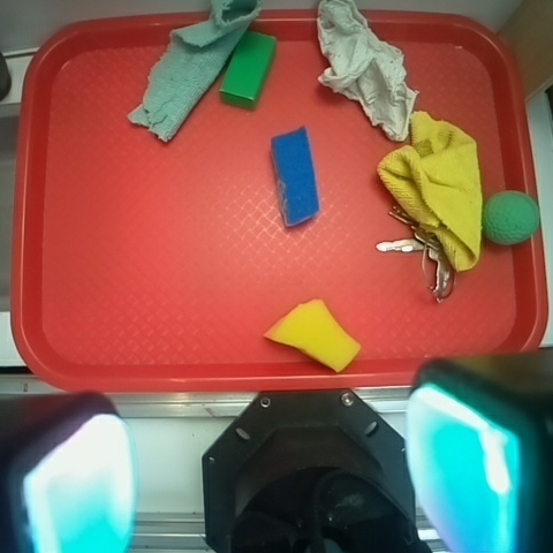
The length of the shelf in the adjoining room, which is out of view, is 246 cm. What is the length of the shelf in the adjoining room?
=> The shelf in the adjoining room is 246 cm long.
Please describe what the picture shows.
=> The picture shows a red tray viewed from above, holding several cloths, a green block, a blue sponge, a yellow foam-like piece, a green ball and some keys, with parts of a gripper visible at the lower edge.
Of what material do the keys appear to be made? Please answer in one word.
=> Metal
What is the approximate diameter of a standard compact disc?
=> A standard compact disc is approximately 12 centimetres in diameter.
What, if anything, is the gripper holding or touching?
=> Nothing at all.
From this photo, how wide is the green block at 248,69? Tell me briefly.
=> I'd say 0.031 meters.
